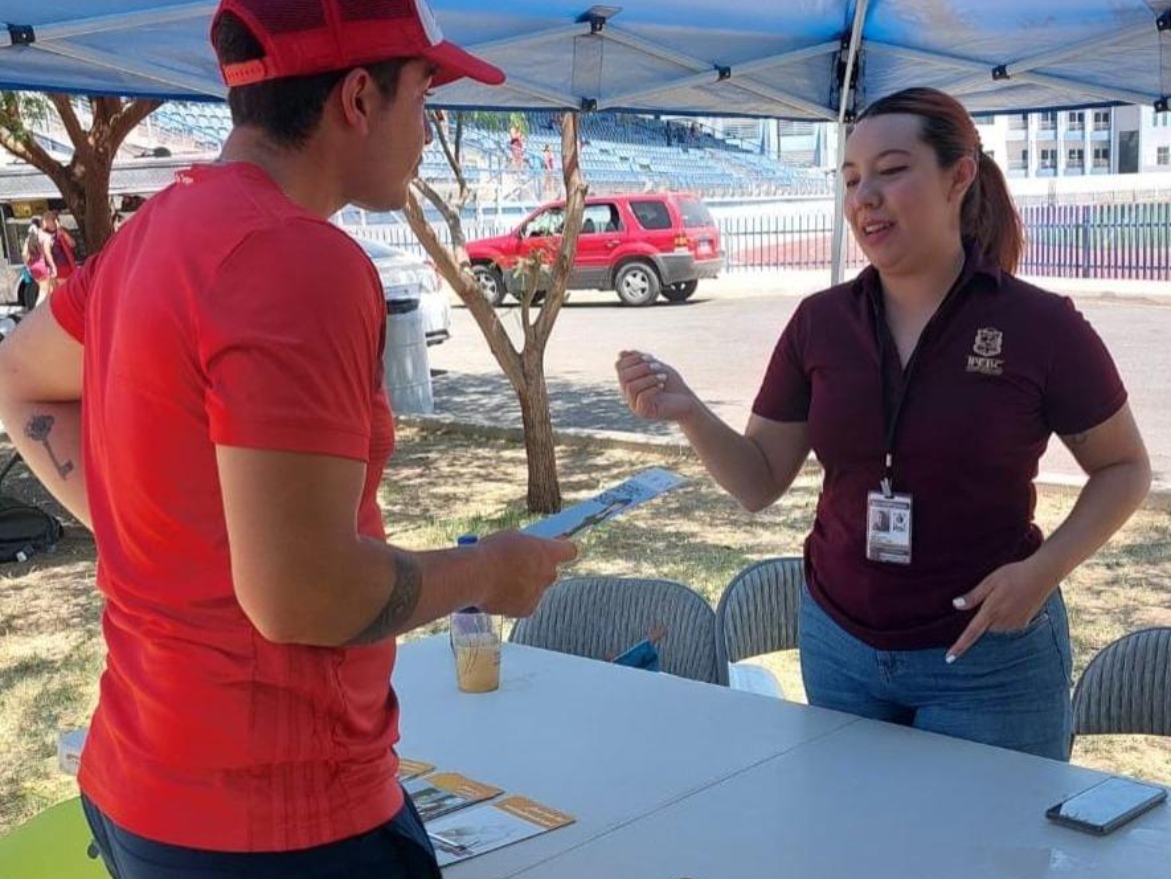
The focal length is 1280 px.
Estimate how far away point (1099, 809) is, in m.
1.771
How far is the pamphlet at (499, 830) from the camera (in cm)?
186.7
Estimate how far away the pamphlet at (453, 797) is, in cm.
199.1
